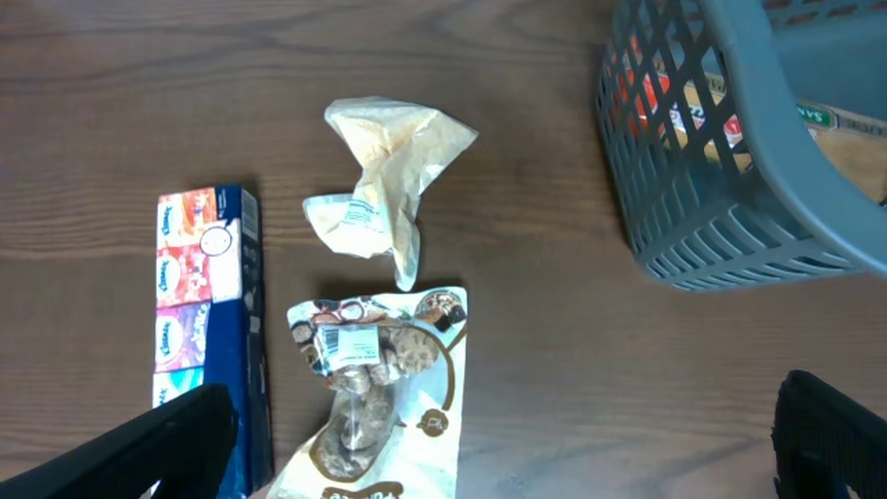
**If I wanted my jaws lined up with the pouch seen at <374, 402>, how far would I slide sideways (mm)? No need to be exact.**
left 57 mm

